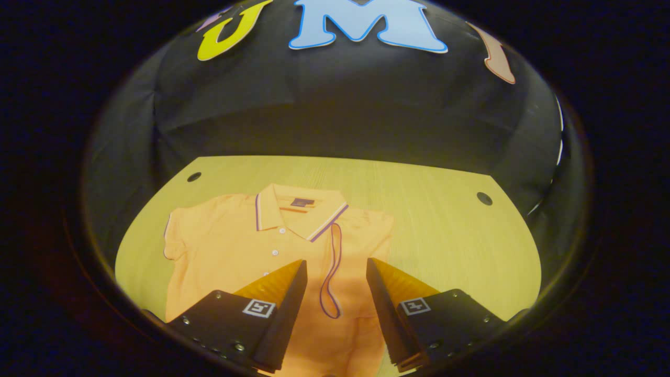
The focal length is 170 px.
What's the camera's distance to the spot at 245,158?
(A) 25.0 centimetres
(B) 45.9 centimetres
B
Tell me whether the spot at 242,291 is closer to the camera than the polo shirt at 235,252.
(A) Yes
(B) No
A
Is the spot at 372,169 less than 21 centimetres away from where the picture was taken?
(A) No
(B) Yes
A
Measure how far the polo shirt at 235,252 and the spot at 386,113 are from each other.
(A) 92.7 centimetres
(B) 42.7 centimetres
B
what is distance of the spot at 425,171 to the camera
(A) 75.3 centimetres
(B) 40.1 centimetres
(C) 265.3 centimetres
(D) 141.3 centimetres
B
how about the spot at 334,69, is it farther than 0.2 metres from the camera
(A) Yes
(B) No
A
